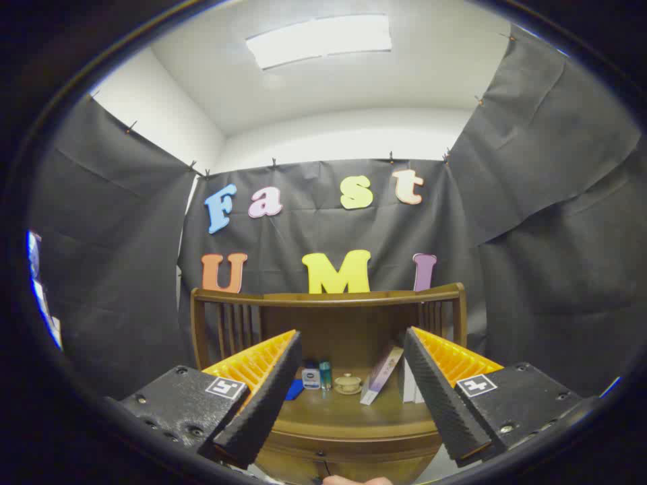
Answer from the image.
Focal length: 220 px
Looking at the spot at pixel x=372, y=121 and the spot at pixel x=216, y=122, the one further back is the spot at pixel x=216, y=122.
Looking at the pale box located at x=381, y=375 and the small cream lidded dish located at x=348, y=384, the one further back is the small cream lidded dish.
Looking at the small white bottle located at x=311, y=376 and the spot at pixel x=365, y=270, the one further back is the spot at pixel x=365, y=270.
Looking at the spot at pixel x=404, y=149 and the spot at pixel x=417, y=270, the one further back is the spot at pixel x=404, y=149.
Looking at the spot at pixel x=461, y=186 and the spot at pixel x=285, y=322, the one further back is the spot at pixel x=461, y=186.
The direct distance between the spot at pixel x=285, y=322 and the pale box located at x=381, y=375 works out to 37.1 cm.
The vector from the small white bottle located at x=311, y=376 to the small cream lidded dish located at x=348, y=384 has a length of 13.0 cm.
